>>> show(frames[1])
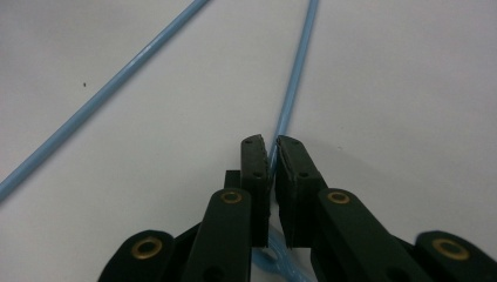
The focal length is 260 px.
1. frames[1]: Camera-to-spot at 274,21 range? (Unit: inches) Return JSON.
{"value_in": 5.4}
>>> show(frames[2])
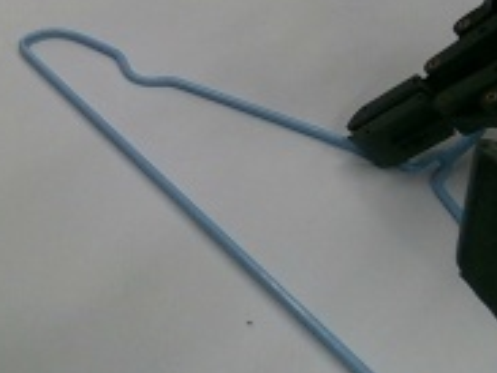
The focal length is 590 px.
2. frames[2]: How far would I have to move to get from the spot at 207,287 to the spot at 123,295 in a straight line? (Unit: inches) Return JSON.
{"value_in": 1.3}
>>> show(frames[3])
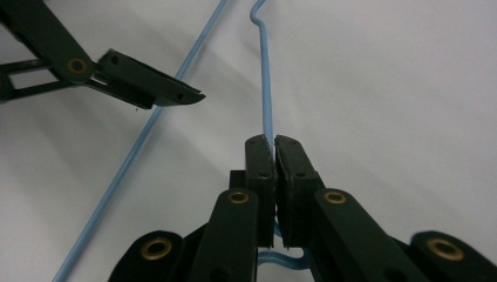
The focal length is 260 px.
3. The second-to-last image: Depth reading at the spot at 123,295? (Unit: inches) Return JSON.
{"value_in": 9.0}
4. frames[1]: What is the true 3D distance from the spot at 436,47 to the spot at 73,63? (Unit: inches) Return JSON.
{"value_in": 7.5}
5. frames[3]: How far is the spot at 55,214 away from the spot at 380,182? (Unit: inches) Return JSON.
{"value_in": 7.4}
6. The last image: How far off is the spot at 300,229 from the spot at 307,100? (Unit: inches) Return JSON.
{"value_in": 4.3}
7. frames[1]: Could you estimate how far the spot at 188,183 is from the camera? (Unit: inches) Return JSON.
{"value_in": 4.5}
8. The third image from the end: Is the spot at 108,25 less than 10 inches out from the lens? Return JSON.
{"value": true}
